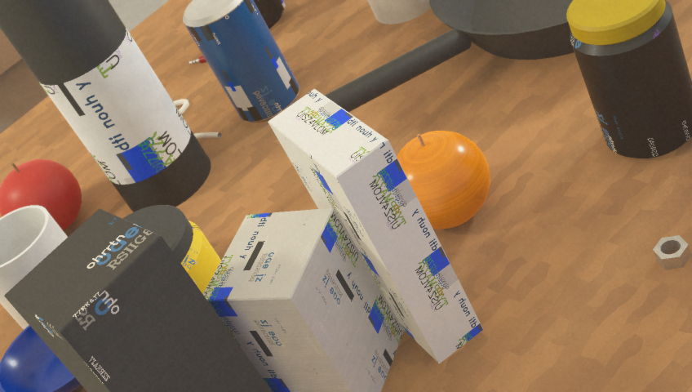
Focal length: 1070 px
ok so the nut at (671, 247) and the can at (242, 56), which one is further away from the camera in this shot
the can
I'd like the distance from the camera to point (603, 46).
712 millimetres
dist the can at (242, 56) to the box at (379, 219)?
394 millimetres
